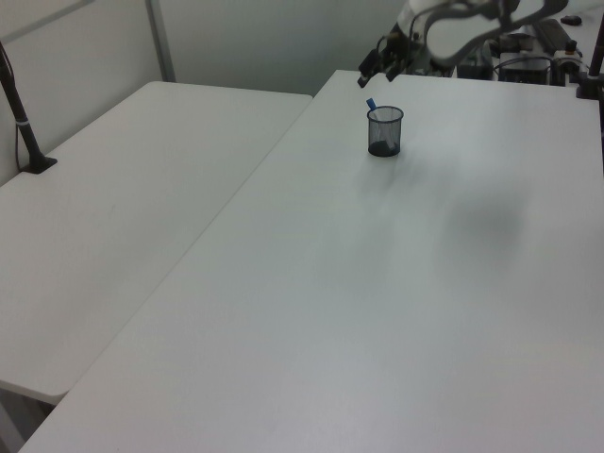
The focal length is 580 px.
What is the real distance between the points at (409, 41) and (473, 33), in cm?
20.9
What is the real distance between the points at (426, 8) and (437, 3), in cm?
2.8
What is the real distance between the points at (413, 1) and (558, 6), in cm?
30.3
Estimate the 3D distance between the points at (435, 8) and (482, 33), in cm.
15.3
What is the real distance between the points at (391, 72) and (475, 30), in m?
0.363
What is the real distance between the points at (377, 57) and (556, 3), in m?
0.390
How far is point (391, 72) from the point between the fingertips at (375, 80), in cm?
4.7
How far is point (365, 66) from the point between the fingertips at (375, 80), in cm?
7.3
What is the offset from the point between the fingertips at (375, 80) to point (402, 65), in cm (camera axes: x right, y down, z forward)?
5.6, -2.3, -4.4
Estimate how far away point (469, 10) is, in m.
1.001
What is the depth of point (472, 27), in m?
1.000
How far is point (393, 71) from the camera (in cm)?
134.4
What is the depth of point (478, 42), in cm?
101.2
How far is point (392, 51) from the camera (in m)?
1.223
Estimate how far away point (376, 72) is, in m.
1.269
